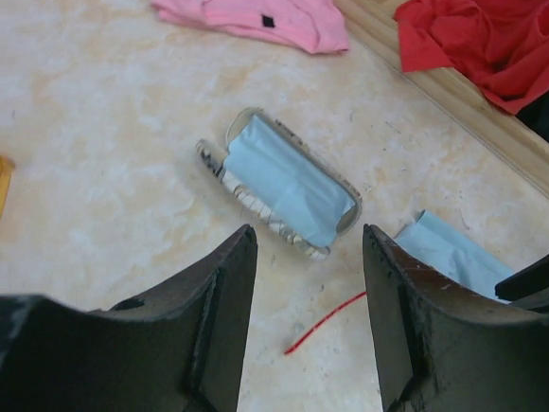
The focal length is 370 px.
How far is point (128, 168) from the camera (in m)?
0.355
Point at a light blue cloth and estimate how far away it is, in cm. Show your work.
Location: (304, 197)
Edge pixels: (235, 139), (336, 224)
Size in pixels = √((336 - 235)² + (224 - 139)²) = 132 px
Physical size ≈ 13.7 cm
Distance from the camera = focal length · physical size / size in pixels = 370 · 13.7 / 132 = 38.4 cm
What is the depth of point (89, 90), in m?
0.382
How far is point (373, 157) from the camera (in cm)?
44.1
